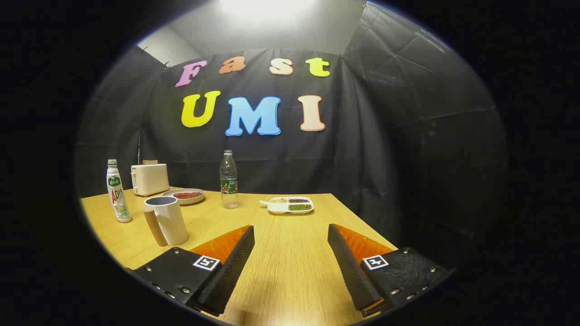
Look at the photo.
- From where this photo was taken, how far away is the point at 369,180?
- Roughly 768 millimeters.
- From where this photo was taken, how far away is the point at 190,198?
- Roughly 493 millimeters.
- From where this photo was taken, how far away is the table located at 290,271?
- Roughly 169 millimeters.
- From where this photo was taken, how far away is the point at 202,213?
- Roughly 393 millimeters.
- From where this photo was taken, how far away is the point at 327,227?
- Roughly 326 millimeters.
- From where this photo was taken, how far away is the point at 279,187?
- Roughly 907 millimeters.
